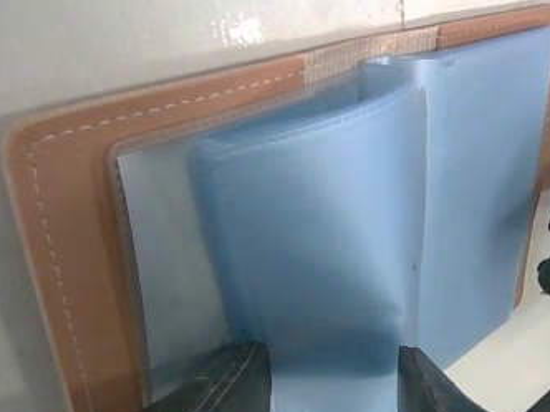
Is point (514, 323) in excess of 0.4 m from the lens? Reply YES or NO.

NO

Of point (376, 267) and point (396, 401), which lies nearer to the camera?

point (376, 267)

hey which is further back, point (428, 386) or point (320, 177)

point (320, 177)

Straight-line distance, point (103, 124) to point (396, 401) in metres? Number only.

0.101

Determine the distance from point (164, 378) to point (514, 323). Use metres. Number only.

0.156

